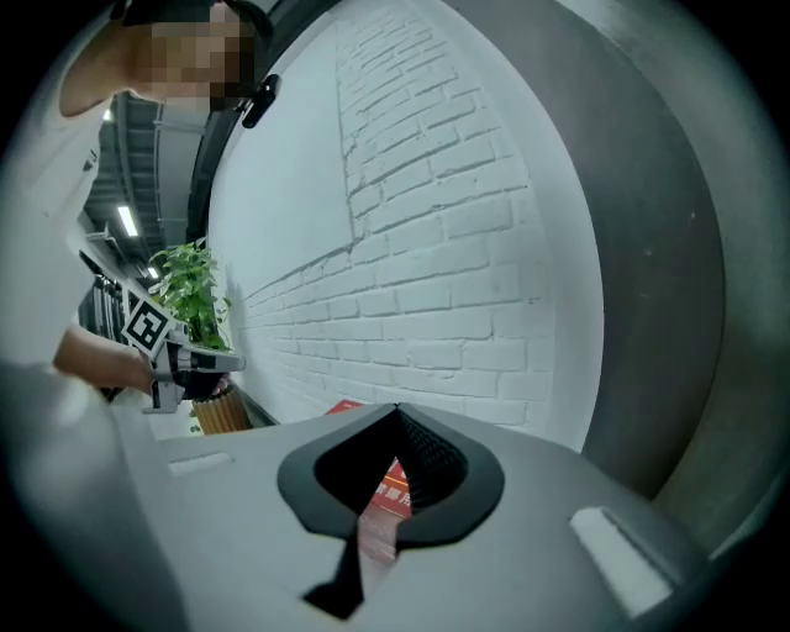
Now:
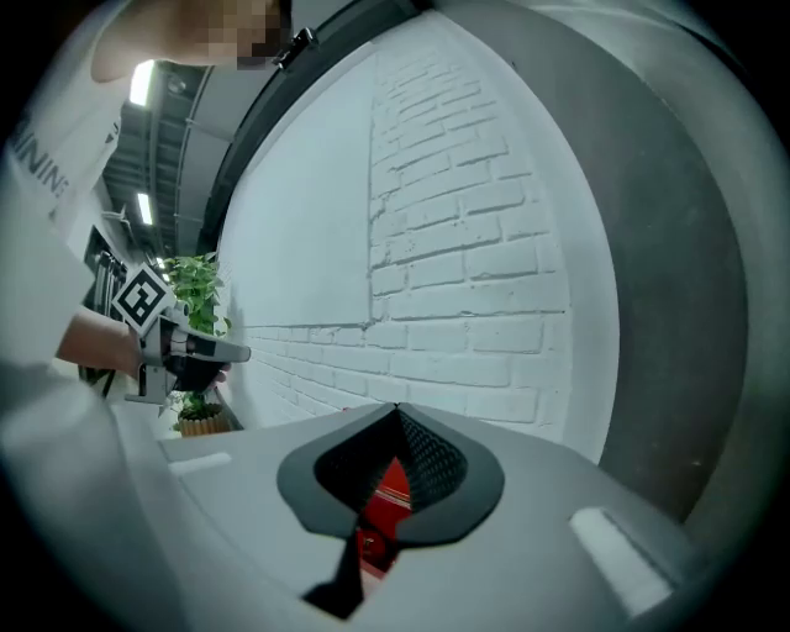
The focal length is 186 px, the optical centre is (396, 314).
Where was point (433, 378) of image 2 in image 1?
[416, 275]
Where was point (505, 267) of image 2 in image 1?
[464, 160]
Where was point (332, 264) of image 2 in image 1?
[315, 205]
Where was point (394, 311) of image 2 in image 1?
[373, 225]
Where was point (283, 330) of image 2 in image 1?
[278, 285]
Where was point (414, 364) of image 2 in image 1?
[396, 268]
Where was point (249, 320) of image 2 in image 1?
[247, 291]
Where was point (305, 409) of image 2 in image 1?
[307, 354]
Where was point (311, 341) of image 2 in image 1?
[304, 283]
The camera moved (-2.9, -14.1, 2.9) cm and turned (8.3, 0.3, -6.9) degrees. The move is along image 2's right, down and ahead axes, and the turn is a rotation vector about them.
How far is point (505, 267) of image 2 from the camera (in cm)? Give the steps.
Match in image 1: (464, 160)
Lens distortion: too large to triangulate
Depth by eye ≈ 27.9 cm
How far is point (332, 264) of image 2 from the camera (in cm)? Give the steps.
Match in image 1: (315, 205)
Lens distortion: too large to triangulate
Depth by eye ≈ 50.7 cm
